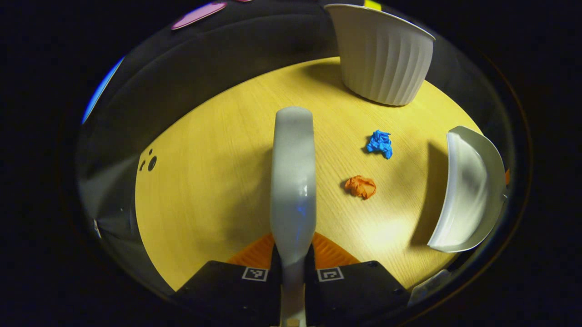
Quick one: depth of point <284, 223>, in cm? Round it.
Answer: 9cm
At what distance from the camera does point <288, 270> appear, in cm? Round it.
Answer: 9cm
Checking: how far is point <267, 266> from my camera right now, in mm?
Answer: 75mm
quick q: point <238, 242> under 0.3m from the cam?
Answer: yes
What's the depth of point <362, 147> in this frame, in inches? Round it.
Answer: 7in
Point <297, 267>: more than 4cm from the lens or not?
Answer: yes
